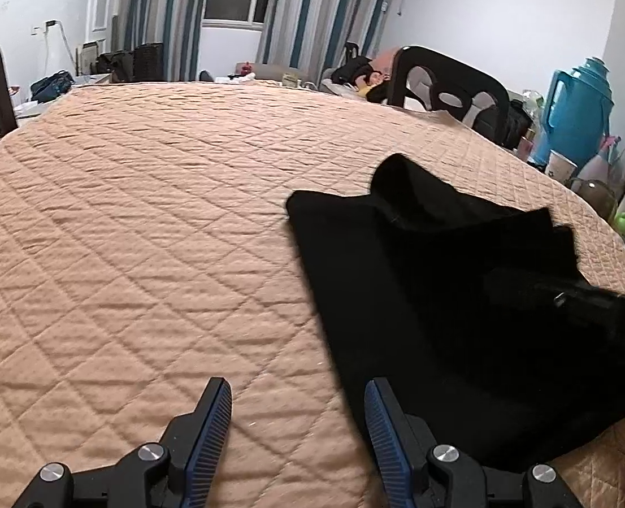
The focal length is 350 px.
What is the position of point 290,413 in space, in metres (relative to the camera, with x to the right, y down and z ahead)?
(-0.008, 0.061, 0.123)

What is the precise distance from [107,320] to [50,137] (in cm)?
31.1

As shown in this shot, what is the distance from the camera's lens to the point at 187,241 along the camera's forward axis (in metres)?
0.197

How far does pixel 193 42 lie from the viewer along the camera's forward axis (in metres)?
3.441

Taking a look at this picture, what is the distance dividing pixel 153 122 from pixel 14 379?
1.134 ft

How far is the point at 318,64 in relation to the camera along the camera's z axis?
399.6 cm

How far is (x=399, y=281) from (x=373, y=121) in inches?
17.73

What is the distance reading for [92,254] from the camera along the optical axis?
16.9cm

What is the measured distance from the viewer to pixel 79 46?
7.383 ft

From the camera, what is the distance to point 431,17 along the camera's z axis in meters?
3.008

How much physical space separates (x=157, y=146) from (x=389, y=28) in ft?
15.172

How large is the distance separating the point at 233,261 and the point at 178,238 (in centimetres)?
3.8

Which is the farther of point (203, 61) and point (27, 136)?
point (203, 61)

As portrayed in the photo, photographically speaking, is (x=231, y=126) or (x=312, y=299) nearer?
(x=312, y=299)

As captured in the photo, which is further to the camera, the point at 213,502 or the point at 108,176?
the point at 108,176

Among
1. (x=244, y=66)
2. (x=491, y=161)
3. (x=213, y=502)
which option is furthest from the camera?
(x=244, y=66)

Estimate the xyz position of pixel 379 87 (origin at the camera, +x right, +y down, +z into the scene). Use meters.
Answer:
(0.604, -1.500, 2.823)

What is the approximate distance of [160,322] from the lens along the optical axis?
0.473 feet

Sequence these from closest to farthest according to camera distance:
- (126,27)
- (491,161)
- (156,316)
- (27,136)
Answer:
1. (156,316)
2. (27,136)
3. (491,161)
4. (126,27)

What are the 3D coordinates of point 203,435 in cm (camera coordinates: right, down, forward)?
(-2.8, 4.6, 7.7)

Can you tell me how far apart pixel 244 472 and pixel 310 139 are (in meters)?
0.365

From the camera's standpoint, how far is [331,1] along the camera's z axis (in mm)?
3551

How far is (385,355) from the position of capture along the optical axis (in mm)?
147
